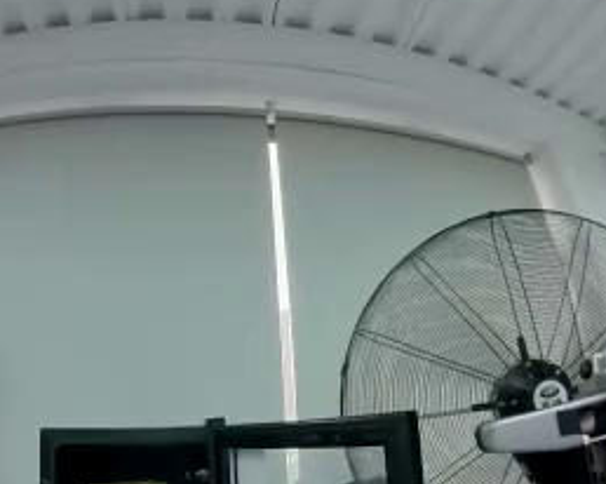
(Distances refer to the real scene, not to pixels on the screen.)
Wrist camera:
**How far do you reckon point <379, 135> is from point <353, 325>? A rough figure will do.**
Somewhere around 4 ft.

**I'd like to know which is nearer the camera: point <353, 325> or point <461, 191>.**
I'd say point <353, 325>.

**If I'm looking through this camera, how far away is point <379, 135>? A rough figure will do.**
7 ft.

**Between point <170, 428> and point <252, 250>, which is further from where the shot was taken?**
Probably point <252, 250>.

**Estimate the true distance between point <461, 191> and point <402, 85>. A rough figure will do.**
Just about 2 ft.

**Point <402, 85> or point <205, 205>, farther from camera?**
Point <402, 85>, it's more distant.

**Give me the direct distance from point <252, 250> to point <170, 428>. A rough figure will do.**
~3 ft

